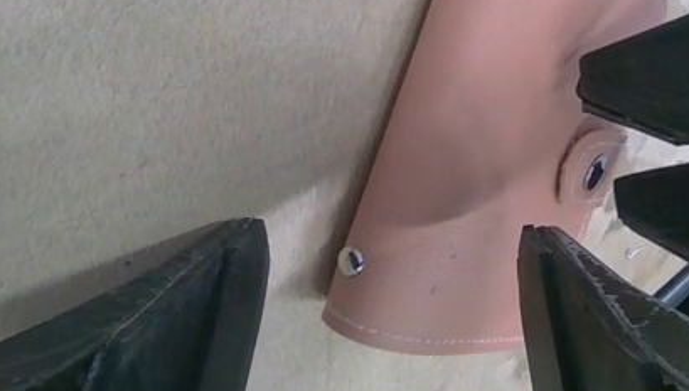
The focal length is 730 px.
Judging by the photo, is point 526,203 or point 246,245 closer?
point 246,245

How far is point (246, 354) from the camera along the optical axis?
14.2 cm

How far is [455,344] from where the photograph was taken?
179 millimetres

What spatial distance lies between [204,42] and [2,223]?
0.045 metres

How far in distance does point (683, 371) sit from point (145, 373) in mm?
61

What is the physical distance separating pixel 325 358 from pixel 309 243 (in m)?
0.035

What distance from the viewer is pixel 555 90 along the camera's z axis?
0.165m

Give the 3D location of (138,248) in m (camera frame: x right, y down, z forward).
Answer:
(-0.038, 0.010, 0.144)

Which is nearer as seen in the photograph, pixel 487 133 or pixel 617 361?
pixel 617 361

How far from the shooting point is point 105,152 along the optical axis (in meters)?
0.133

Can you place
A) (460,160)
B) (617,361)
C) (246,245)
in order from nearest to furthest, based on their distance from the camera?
(617,361) < (246,245) < (460,160)

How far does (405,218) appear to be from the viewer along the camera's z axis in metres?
0.161

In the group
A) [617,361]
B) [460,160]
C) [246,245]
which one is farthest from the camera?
[460,160]

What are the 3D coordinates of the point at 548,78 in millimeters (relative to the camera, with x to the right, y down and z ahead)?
(47, -27, 163)

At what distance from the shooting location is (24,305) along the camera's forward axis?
0.443 ft

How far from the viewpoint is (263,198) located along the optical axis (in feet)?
0.517

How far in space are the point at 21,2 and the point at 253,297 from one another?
67 mm

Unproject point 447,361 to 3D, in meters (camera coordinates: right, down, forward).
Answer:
(0.031, 0.049, 0.222)

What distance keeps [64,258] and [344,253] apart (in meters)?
0.058

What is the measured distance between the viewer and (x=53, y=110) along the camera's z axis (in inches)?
4.90

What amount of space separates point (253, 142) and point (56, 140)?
0.038m

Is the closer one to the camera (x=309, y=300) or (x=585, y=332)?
(x=585, y=332)

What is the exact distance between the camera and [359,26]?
0.155 meters
